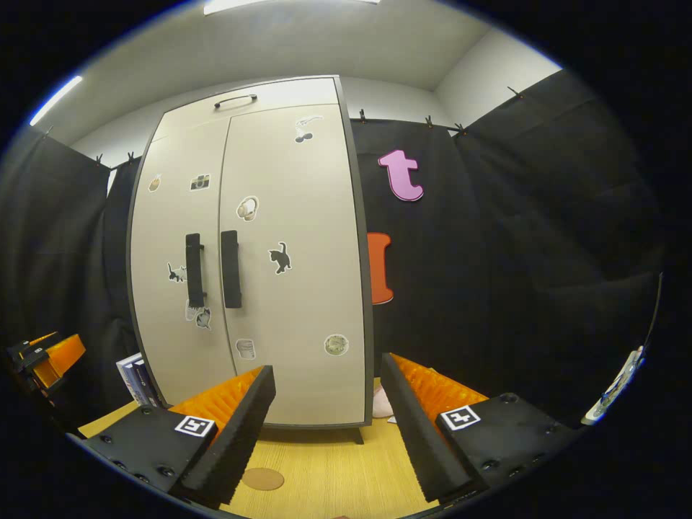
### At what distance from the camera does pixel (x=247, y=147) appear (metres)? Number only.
0.406

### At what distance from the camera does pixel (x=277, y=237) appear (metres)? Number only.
0.402

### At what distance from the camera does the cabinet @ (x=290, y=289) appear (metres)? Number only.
0.400

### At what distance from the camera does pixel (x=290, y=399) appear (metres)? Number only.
0.392

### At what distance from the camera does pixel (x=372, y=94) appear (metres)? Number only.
1.386

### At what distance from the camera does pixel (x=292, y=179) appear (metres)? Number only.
0.412

